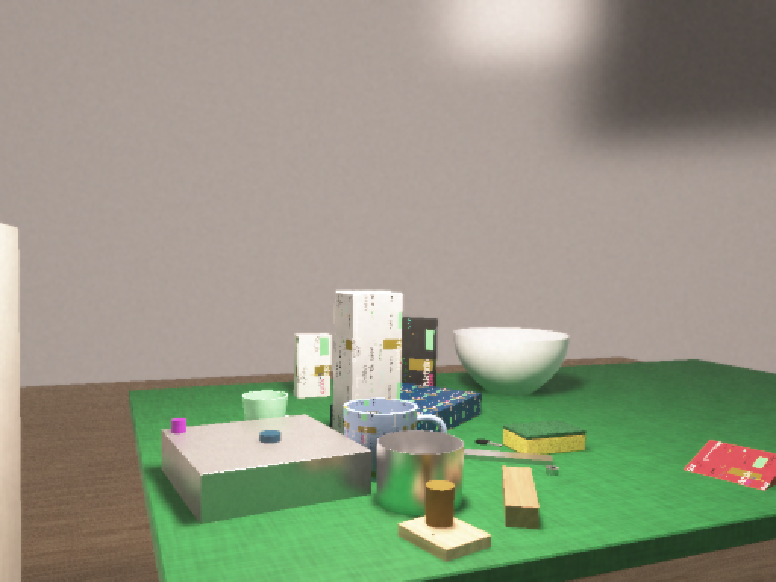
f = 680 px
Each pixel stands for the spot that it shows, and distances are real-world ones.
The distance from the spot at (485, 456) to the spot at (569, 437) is 0.139 m.
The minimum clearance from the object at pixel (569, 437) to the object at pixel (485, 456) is 0.008 m.
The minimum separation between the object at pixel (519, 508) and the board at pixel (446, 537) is 0.048 m.
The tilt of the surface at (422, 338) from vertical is 0 deg.
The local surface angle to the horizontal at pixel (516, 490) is 0 deg.
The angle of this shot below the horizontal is 3 deg.
